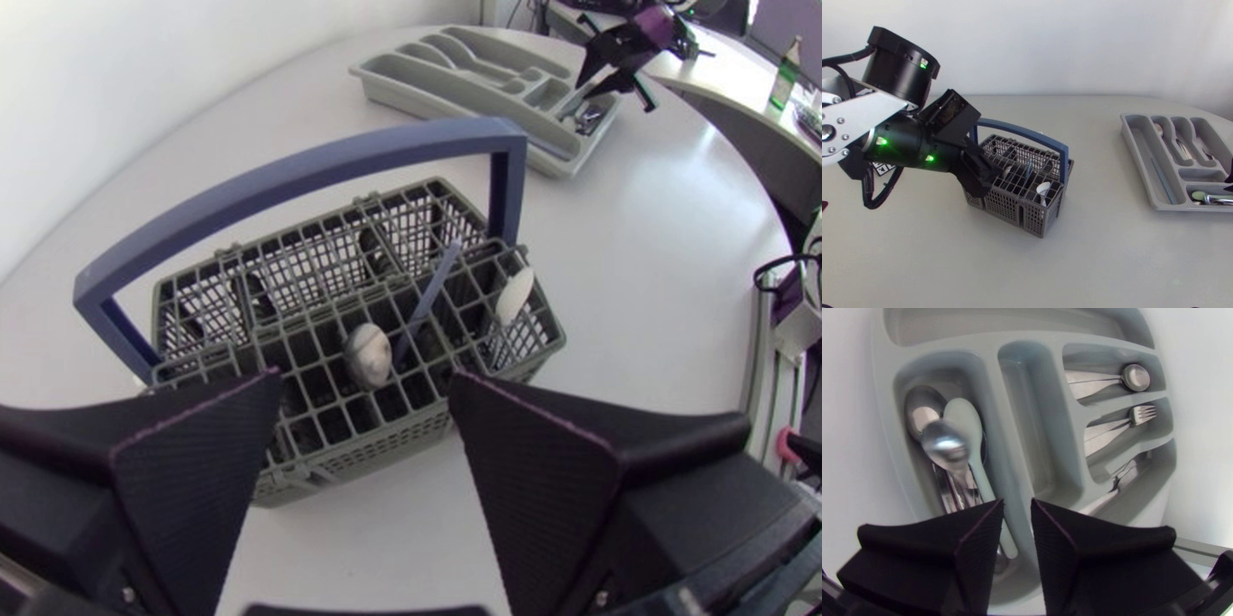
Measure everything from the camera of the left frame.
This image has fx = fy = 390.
I need the width of the spoon near <368, 350>.

22mm

From end to end, how long is the spoon near <368, 350>?

31mm

Give me the range from the camera to the basket near <263, 285>.

243mm

If you measured straight from the spoon near <368, 350> to the basket near <263, 285> with a ruler, what would you get?

98mm

Report the depth value at the spoon near <368, 350>.

177mm

